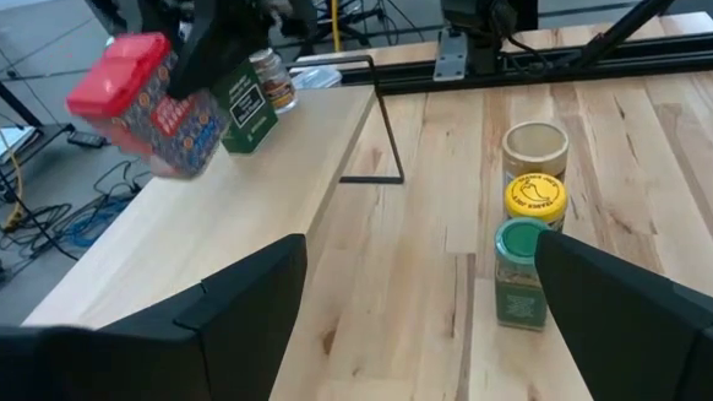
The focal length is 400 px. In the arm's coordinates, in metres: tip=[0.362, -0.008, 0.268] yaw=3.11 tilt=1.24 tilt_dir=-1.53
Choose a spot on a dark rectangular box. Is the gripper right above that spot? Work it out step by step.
Dark rectangular box: at (249, 106)
Spot straight below the gripper: below the picture
Offset right in the picture ≈ -0.159 m
Offset up in the picture ≈ 0.264 m
Picture right, in the arm's axes = (cos(yaw), sin(yaw)) = (cos(3.11), sin(3.11)) = (-1.000, 0.032)
Picture up, in the arm's axes = (-sin(yaw), cos(yaw)) = (-0.032, -1.000)
Move = offset right * picture right + offset up * picture up = -0.159 * (-1.000, 0.032) + 0.264 * (-0.032, -1.000) = (0.151, -0.269) m
New position = tip + move = (0.362, -0.008) + (0.151, -0.269) = (0.513, -0.277) m
Distance to move = sqrt(0.151^2 + (-0.269)^2) = 0.308 m
Lined up (within 0.02 m)? 0.308 >= 0.02, so no
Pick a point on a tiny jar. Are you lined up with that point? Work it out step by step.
Tiny jar: at (275, 76)
Spot straight below the gripper: below the picture
Offset right in the picture ≈ -0.143 m
Offset up in the picture ≈ 0.310 m
Picture right, in the arm's axes = (cos(yaw), sin(yaw)) = (cos(3.11), sin(3.11)) = (-1.000, 0.032)
Picture up, in the arm's axes = (-sin(yaw), cos(yaw)) = (-0.032, -1.000)
Move = offset right * picture right + offset up * picture up = -0.143 * (-1.000, 0.032) + 0.310 * (-0.032, -1.000) = (0.133, -0.315) m
New position = tip + move = (0.362, -0.008) + (0.133, -0.315) = (0.495, -0.323) m
Distance to move = sqrt(0.133^2 + (-0.315)^2) = 0.342 m
Lined up (within 0.02 m)? 0.342 >= 0.02, so no
